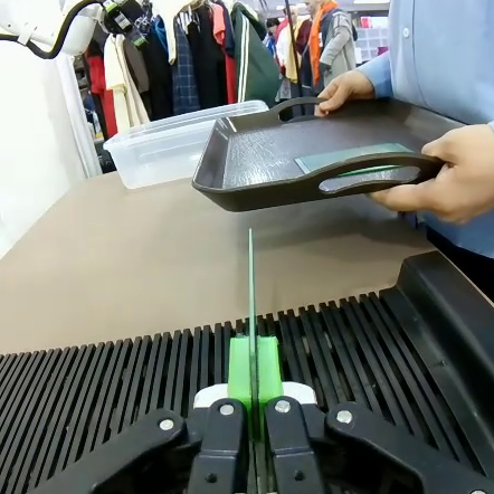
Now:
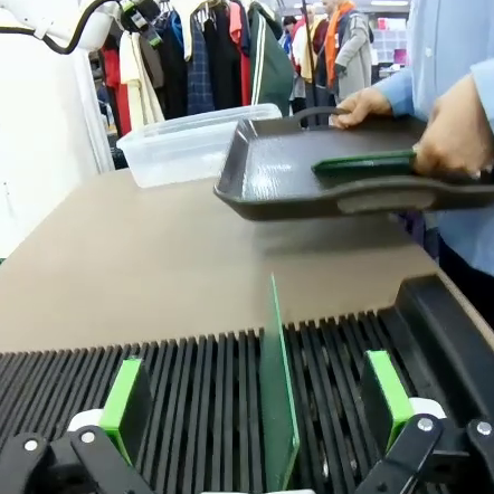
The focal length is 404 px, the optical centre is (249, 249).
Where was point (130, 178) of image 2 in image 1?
[118, 180]
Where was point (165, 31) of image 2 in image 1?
[149, 36]
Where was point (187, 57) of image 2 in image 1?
[171, 60]
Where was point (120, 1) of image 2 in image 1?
[103, 3]
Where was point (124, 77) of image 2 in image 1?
[109, 83]
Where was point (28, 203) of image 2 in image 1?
[17, 214]
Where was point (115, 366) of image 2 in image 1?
[107, 362]
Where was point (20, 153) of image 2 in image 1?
[8, 163]
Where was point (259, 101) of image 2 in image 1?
[245, 99]
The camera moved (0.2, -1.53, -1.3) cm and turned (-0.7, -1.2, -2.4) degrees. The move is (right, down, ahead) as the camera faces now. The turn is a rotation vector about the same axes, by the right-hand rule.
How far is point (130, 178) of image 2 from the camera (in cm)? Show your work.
Same point in image 1: (118, 180)
Lens distortion: too large to triangulate
Depth ≈ 90.2 cm
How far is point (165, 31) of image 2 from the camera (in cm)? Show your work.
Same point in image 1: (149, 36)
Lens distortion: too large to triangulate
Depth ≈ 177.7 cm
